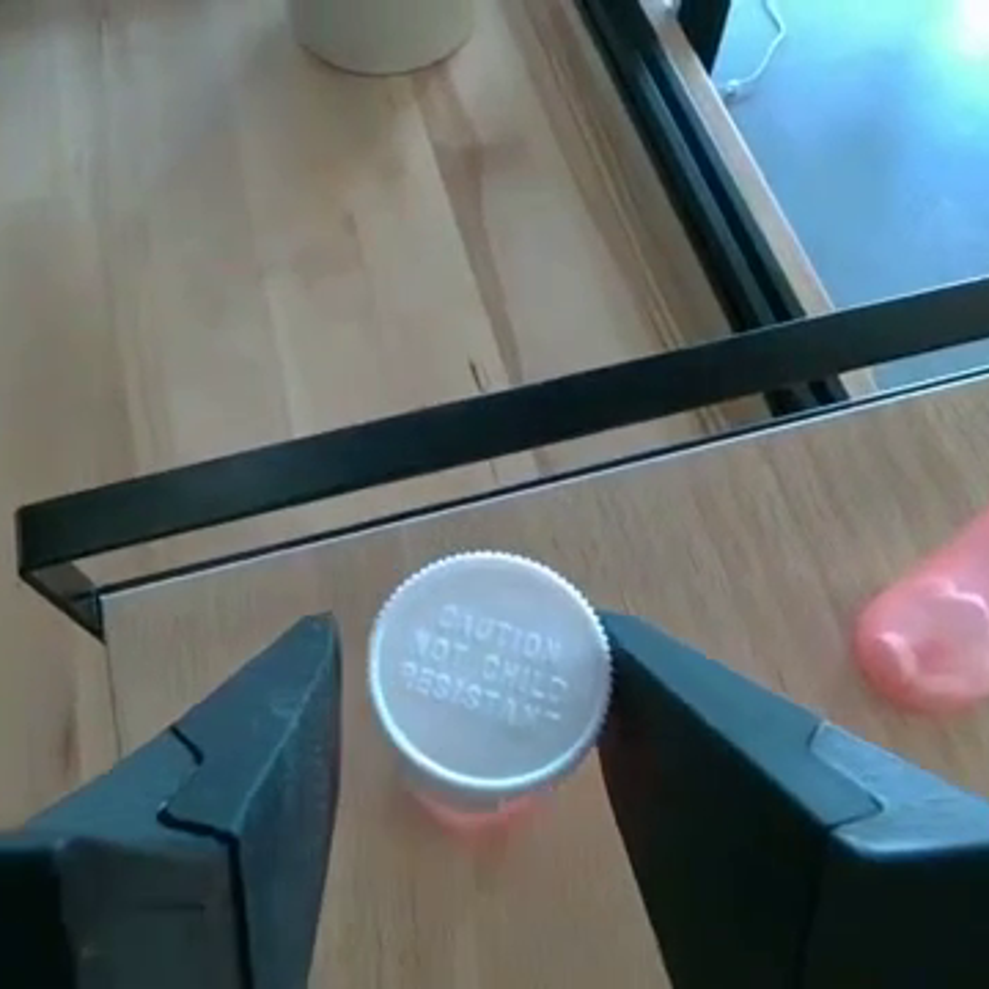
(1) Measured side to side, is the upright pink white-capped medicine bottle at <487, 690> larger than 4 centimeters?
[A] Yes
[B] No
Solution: B
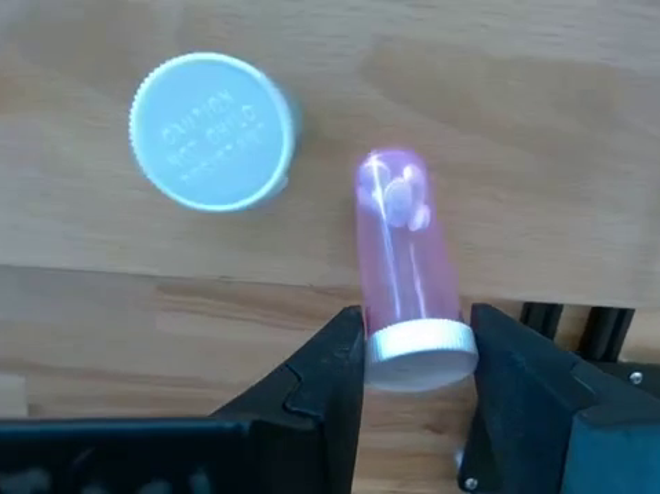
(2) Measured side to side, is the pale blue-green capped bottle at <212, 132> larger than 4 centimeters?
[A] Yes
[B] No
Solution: B
